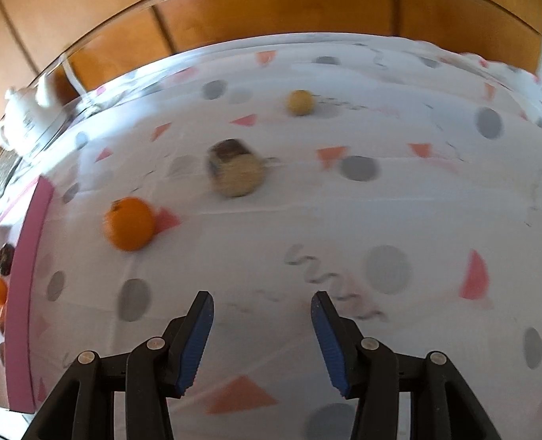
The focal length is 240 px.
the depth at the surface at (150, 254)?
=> 15.8 cm
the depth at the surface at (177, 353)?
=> 6.5 cm
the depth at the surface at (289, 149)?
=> 19.4 cm
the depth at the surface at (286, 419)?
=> 9.1 cm
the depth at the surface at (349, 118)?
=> 20.9 cm
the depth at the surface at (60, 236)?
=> 18.4 cm
